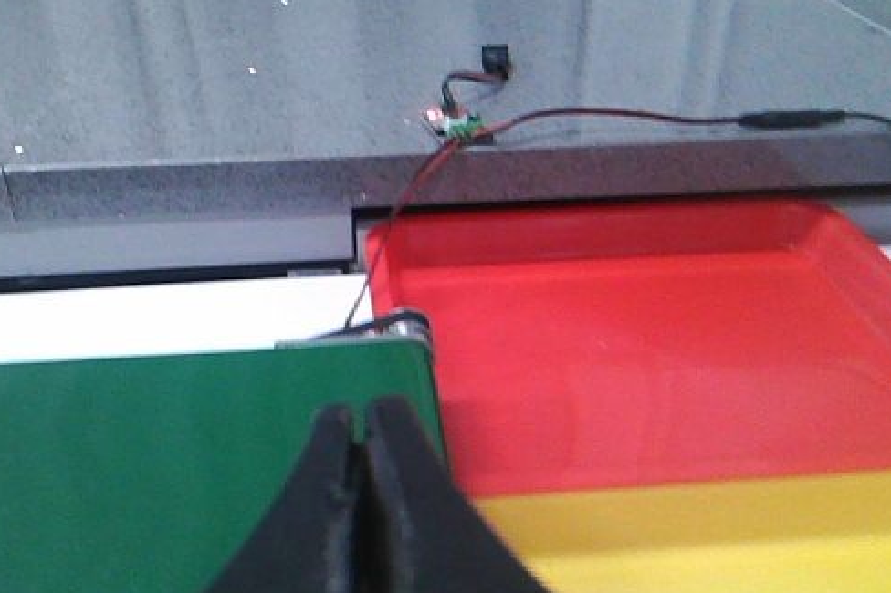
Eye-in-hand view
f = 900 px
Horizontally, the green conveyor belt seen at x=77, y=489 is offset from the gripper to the left.
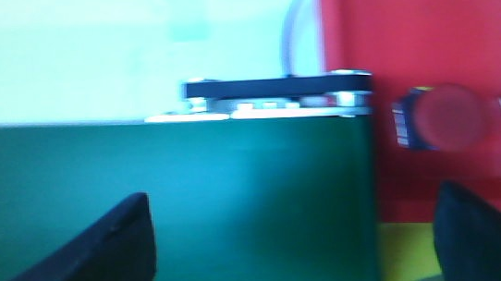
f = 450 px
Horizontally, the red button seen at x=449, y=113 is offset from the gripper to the right.
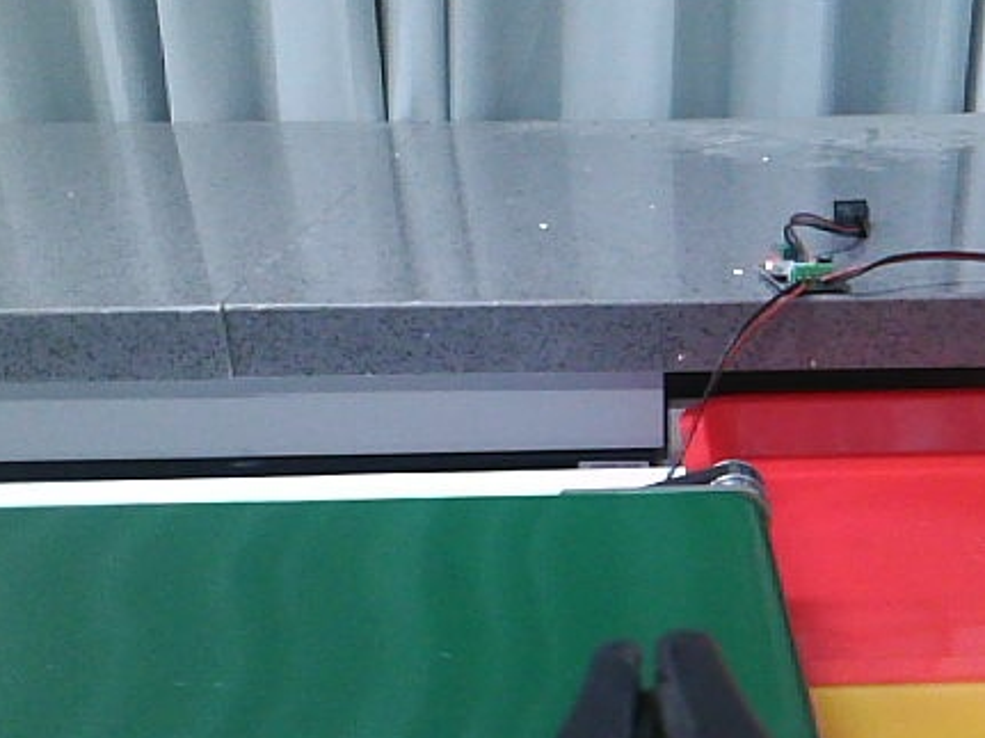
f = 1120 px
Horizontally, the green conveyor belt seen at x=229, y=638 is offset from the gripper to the left.
